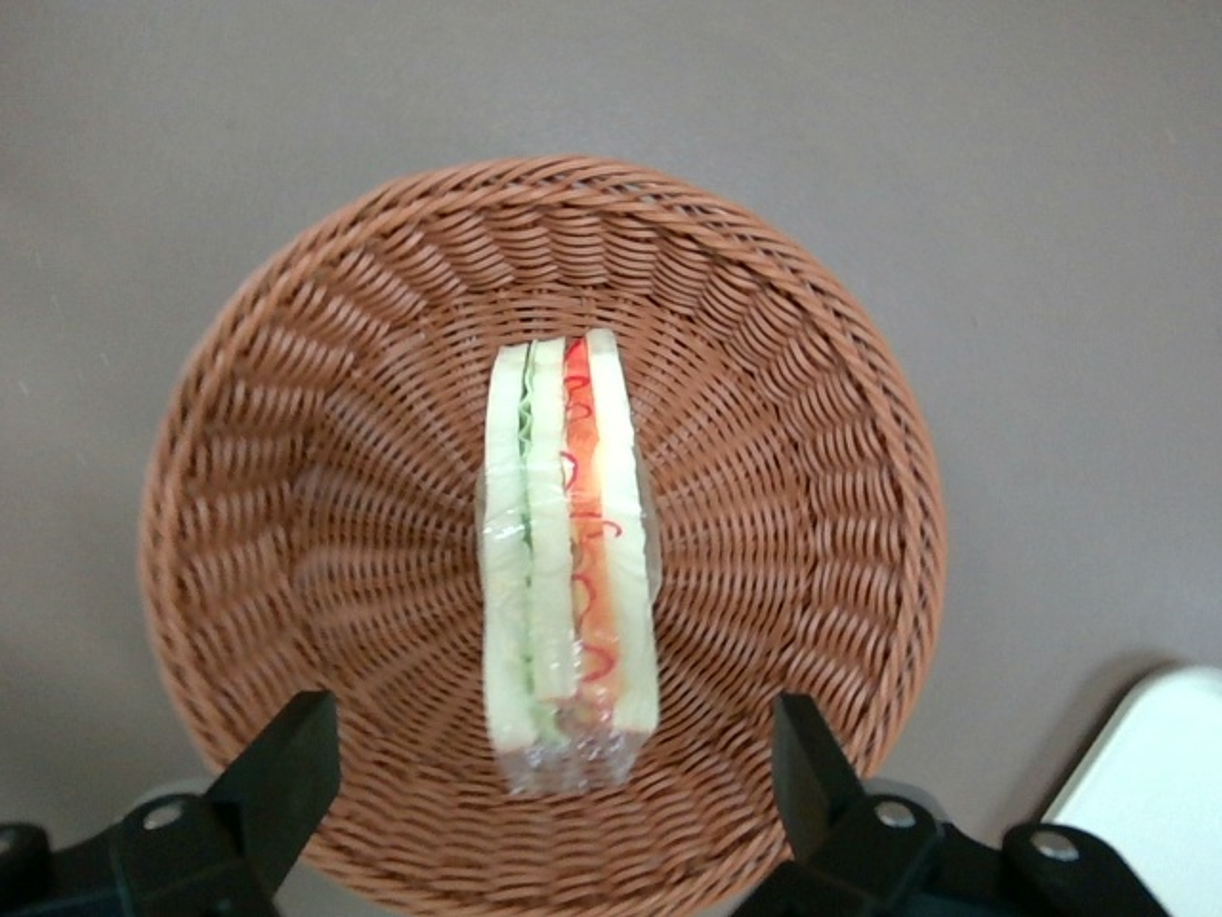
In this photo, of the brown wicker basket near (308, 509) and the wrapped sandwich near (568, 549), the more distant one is the brown wicker basket.
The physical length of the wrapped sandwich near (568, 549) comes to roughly one hundred thirty-seven millimetres.
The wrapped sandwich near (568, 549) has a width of fifty millimetres.
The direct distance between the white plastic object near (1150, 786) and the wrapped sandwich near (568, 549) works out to three hundred twenty-two millimetres.
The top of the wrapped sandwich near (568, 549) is one hundred thirty-one millimetres above the table.
